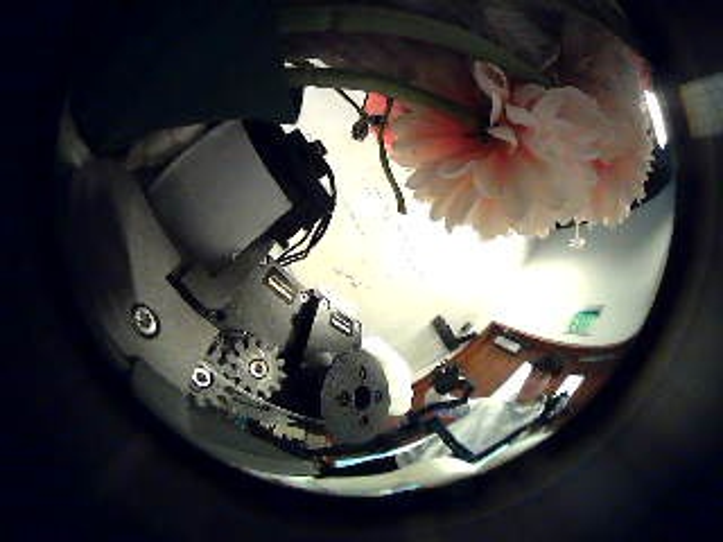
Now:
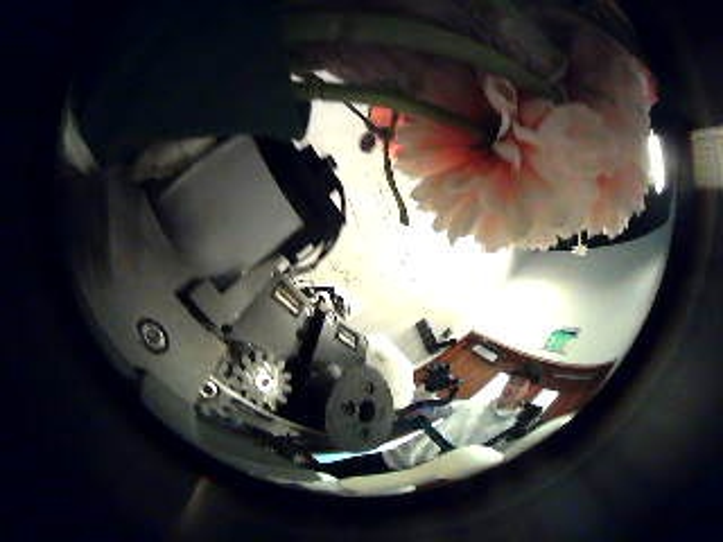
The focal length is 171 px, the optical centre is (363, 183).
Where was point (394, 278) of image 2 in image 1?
[401, 277]
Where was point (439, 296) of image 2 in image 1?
[452, 291]
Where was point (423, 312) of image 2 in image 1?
[439, 308]
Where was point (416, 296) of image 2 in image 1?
[428, 293]
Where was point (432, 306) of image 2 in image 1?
[448, 300]
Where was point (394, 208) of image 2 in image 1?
[392, 202]
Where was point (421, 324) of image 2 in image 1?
[437, 320]
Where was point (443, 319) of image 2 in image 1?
[462, 313]
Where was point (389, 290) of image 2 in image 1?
[398, 289]
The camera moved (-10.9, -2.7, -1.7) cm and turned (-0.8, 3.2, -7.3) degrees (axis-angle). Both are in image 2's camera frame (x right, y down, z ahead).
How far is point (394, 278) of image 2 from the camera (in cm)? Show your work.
Same point in image 1: (401, 277)
Lens distortion: too large to triangulate
Estimated depth ≈ 124.5 cm
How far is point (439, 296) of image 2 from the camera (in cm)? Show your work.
Same point in image 1: (452, 291)
Lens distortion: too large to triangulate
Estimated depth ≈ 129.6 cm
